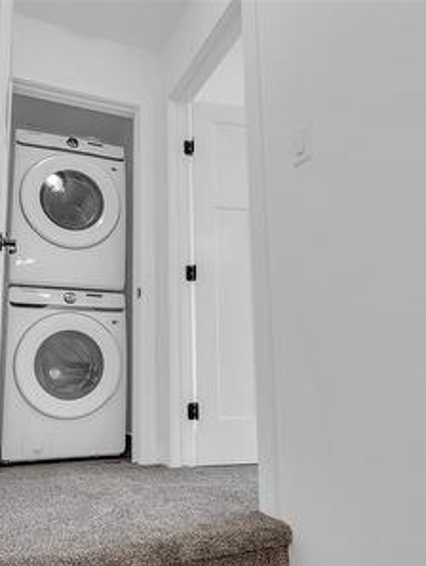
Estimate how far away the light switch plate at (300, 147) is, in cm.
138.4
